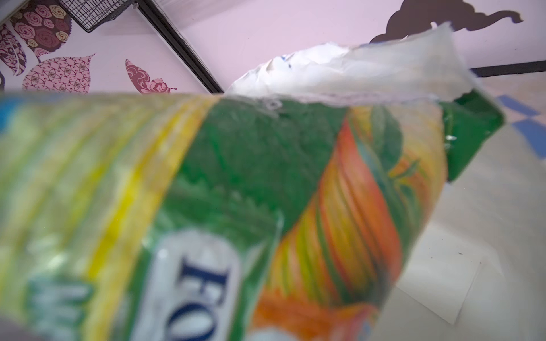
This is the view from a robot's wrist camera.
For the spot at pixel 377,20 and the spot at pixel 227,49, whose distance to the camera is larger? Answer in a sentence.
That's the spot at pixel 227,49.
The spot at pixel 173,60 from the spot at pixel 44,53, distance? Round it. Tell me briefly.
Best guess: 11 in.
between the spot at pixel 459,272 and the spot at pixel 173,60 which is further from camera
Answer in a sentence.
The spot at pixel 173,60 is farther.
camera to the spot at pixel 247,55 distance pls
Round it. Tell me briefly.
21 in, roughly.
